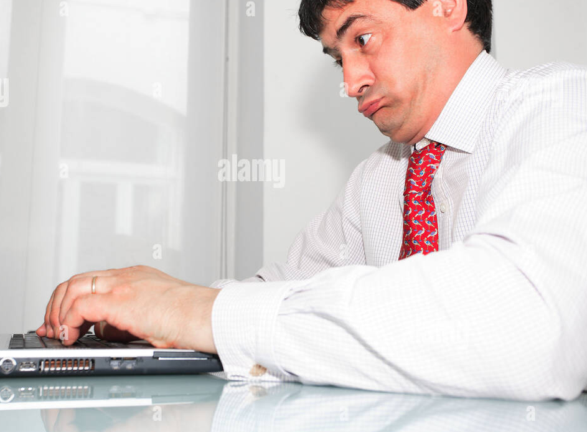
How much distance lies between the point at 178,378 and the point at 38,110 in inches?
66.3

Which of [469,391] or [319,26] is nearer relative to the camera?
[469,391]

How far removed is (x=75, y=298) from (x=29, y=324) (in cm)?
143

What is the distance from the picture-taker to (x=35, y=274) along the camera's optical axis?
1.99m

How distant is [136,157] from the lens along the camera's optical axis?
2162 mm

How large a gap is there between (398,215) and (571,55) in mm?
1219

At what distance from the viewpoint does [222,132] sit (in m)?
2.29

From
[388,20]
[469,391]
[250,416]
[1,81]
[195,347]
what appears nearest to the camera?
[250,416]

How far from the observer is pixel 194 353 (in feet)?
2.10

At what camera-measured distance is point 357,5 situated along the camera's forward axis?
1.04 m

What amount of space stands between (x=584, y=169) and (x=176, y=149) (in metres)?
1.78

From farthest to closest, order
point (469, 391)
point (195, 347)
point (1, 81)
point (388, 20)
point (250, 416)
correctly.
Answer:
point (1, 81) > point (388, 20) > point (195, 347) > point (469, 391) > point (250, 416)

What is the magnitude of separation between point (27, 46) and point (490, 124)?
1725mm

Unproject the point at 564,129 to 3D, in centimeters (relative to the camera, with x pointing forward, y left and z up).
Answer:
(65, -28, 9)

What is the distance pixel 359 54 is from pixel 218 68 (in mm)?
1353

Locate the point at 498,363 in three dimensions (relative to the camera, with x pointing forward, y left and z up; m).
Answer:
(0.52, -0.17, -0.12)

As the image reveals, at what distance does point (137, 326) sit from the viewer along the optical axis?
65 cm

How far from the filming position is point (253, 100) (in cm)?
211

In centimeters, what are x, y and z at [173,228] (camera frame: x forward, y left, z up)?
(219, 44, -4)

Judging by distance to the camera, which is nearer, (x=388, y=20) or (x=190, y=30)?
(x=388, y=20)

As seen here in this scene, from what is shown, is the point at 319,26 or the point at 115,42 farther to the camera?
the point at 115,42

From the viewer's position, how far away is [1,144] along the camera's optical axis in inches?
77.8

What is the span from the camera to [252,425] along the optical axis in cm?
40
